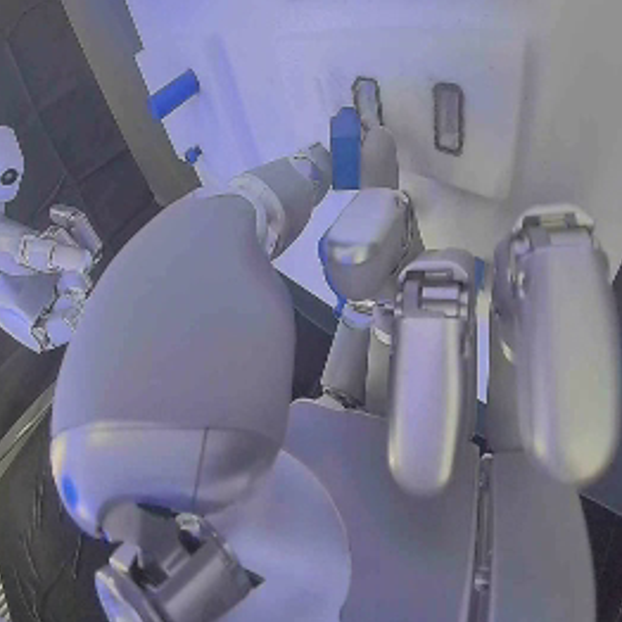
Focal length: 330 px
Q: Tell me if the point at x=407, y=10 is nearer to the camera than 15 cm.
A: Yep.
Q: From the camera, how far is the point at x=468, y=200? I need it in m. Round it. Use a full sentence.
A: The range from the camera to the point at x=468, y=200 is 0.13 m.
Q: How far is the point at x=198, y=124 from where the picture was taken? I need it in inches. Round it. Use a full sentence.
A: The range from the camera to the point at x=198, y=124 is 9 in.
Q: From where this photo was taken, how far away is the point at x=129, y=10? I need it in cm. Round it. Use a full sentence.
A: From the viewpoint of this photo, the point at x=129, y=10 is 22 cm away.
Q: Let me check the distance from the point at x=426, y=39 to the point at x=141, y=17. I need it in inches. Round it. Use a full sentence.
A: The real-world distance between the point at x=426, y=39 and the point at x=141, y=17 is approximately 11 in.
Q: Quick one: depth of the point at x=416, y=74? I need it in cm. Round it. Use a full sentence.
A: The point at x=416, y=74 sits 10 cm from the camera.
